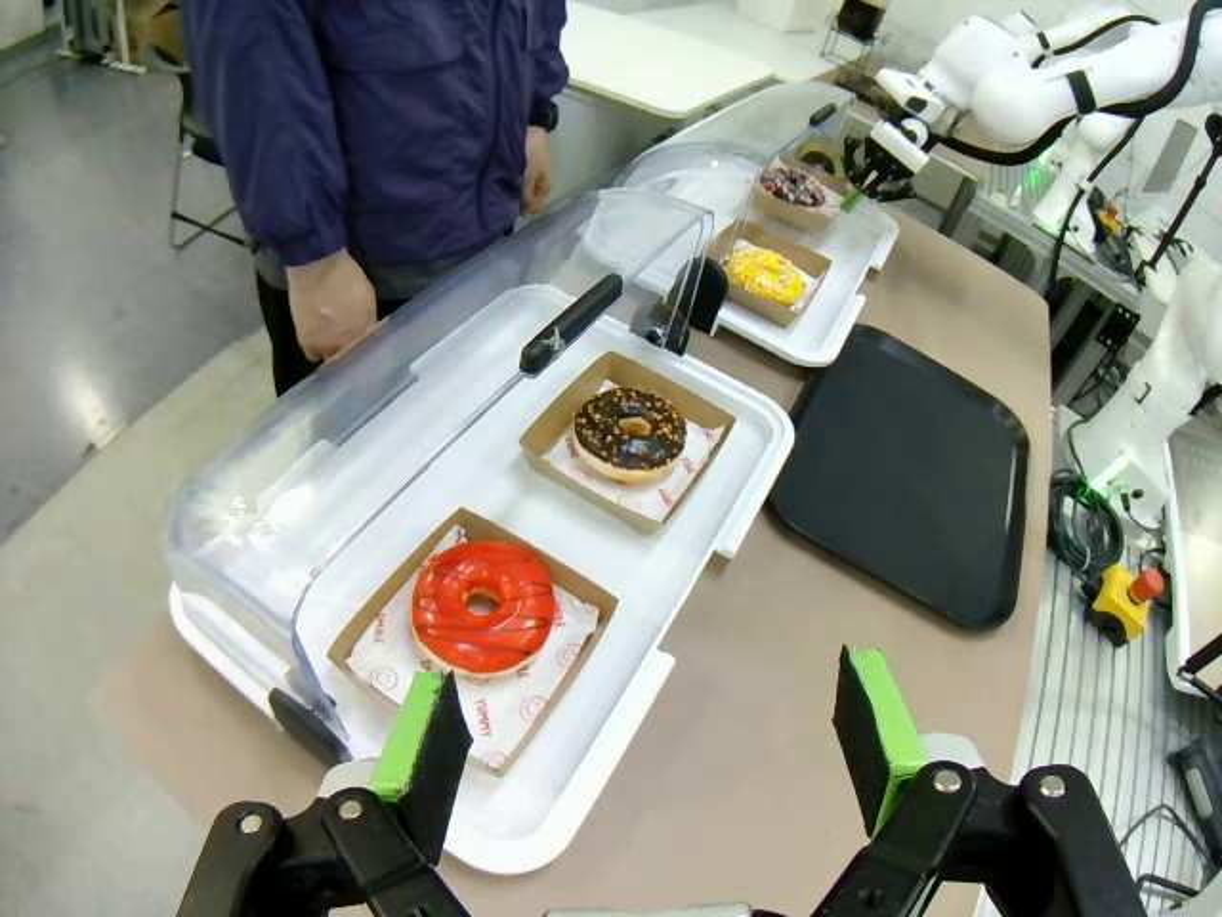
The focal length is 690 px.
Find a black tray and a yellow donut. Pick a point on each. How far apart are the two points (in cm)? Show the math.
Black tray: at (902, 478), depth ≈ 63.2 cm
Yellow donut: at (760, 272), depth ≈ 73.5 cm
Difference in the image plane ≈ 26.1 cm
Depth difference = 73.5 − 63.2 = 10.3 cm
Distance = √(difference in the image plane² + depth difference²) = √(26.1² + 10.3²) = 28.1 cm
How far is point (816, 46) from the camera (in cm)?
187.3
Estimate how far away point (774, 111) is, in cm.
79.1
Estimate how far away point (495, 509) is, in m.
0.51
